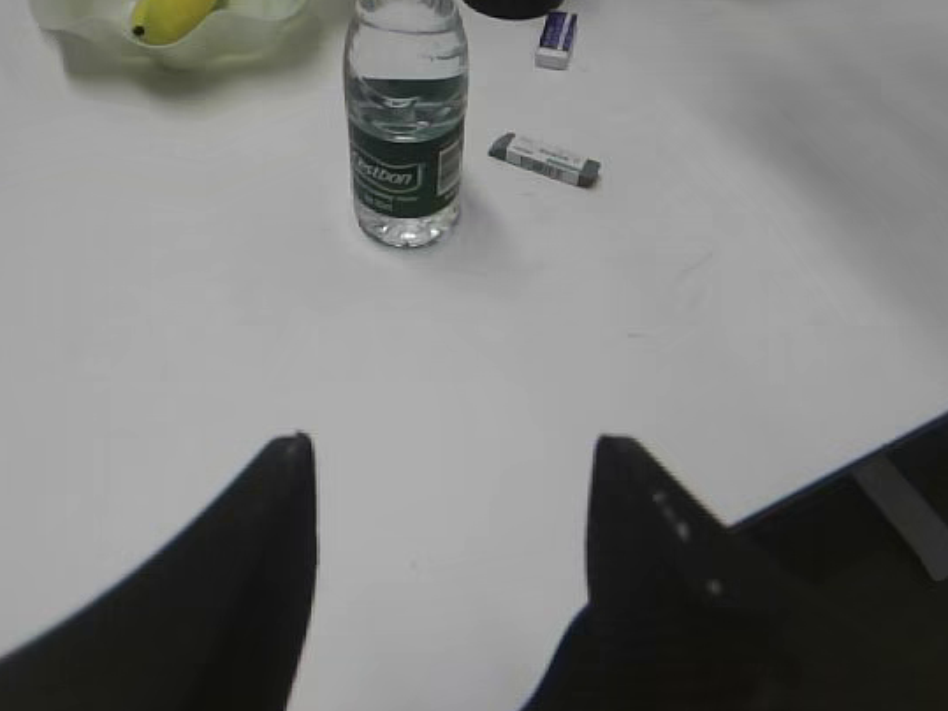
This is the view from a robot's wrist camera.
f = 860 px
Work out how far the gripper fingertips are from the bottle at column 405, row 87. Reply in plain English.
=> Distance from the fingertips to the bottle at column 405, row 87: 27.6 cm.
